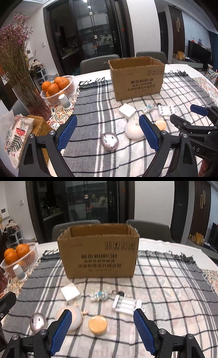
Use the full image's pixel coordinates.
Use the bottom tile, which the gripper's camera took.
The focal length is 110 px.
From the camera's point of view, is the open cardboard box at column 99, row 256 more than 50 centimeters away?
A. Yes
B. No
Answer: B. No
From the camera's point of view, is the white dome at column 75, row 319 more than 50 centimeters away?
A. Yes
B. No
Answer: B. No
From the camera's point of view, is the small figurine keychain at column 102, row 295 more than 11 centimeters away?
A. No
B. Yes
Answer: B. Yes
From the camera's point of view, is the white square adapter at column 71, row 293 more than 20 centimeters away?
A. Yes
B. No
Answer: A. Yes
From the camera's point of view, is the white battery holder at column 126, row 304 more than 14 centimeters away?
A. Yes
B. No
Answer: A. Yes
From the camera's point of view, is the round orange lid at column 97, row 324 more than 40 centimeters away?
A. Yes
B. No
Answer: B. No
